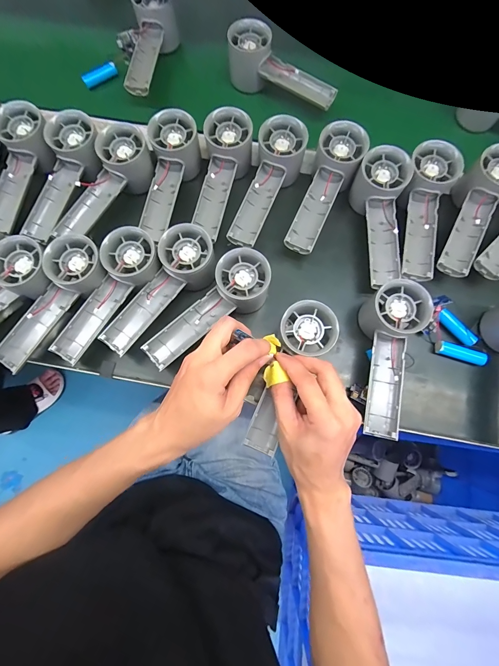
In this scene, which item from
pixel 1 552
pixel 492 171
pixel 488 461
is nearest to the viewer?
pixel 1 552

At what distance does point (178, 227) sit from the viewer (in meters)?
0.33

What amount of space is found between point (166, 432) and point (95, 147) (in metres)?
0.33

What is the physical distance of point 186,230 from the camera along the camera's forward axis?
1.080ft

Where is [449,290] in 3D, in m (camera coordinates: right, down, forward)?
(0.245, -0.052, 0.366)

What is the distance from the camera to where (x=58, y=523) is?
272 millimetres

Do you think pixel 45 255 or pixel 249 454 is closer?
pixel 45 255

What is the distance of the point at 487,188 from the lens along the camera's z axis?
34.0cm

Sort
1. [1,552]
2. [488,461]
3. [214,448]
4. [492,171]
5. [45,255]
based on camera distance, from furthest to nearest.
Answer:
[488,461]
[214,448]
[492,171]
[45,255]
[1,552]

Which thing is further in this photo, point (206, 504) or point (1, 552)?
point (206, 504)

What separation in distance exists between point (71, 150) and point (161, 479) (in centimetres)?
44.3

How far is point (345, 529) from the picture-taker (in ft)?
0.92

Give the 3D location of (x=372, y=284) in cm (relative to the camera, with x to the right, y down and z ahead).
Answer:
(13.9, -5.4, 33.6)

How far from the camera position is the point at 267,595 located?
0.38m

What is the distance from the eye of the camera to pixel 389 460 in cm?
81.3

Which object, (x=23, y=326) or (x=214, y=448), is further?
(x=214, y=448)

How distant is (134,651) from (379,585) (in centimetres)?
67.2

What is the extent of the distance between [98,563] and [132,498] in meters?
0.11

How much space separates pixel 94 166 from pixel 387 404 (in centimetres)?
43.2

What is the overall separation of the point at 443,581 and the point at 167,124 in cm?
97.7

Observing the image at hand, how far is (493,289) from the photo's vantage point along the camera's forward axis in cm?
35.4

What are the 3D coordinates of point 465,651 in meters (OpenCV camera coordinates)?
(0.424, 0.626, 0.588)

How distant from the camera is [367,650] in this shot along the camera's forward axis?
0.865 ft
